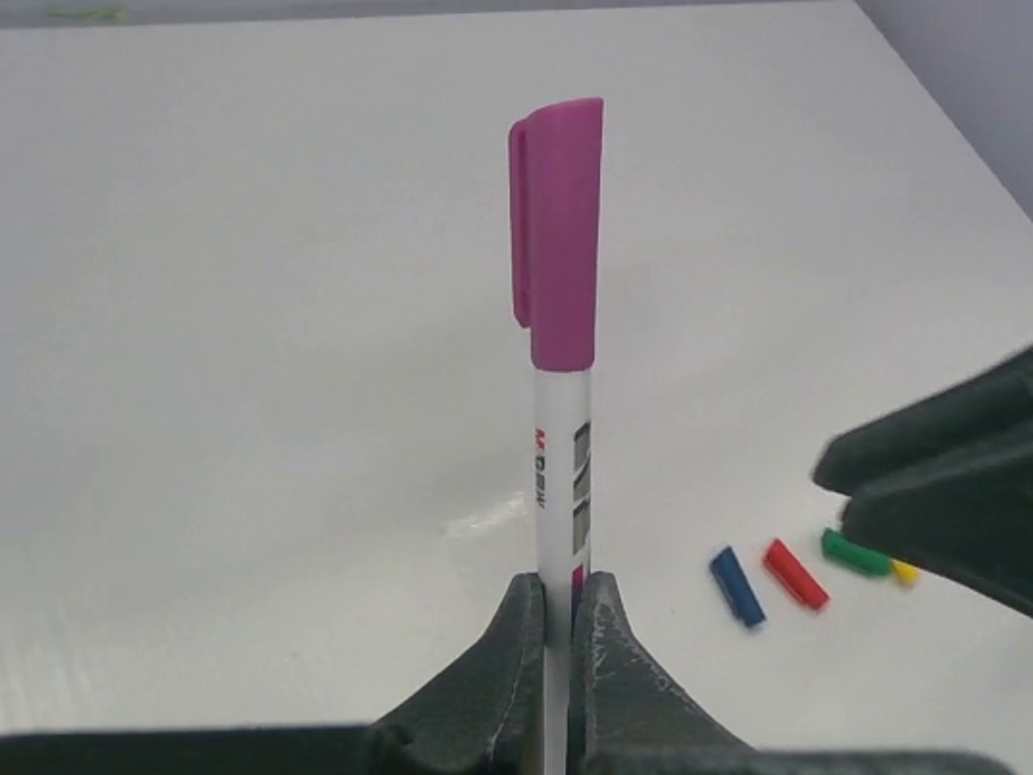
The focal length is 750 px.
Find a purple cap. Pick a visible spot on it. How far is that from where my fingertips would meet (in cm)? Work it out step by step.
Where the fingertips would meet: pixel (568, 590), depth ≈ 14.8 cm
Purple cap: pixel (554, 141), depth ≈ 10.8 cm
Ahead = object depth - fingertip depth = 10.8 - 14.8 = -4.0 cm
Right of the fingertips ≈ 0.0 cm
Down from the fingertips ≈ -7.2 cm
Distance = sqrt(ahead^2 + right^2 + down^2) = sqrt((-4.0)^2 + 0.0^2 + (-7.2)^2) = 8.2 cm
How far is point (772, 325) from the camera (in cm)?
47.7
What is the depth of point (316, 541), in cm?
33.1
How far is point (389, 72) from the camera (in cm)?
47.4
